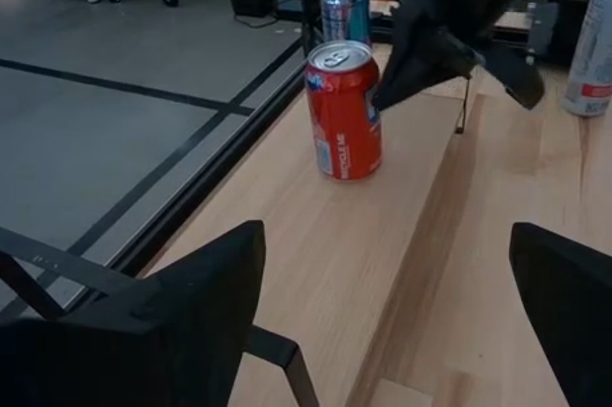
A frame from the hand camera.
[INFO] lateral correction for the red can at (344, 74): left
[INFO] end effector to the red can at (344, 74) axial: 267 mm
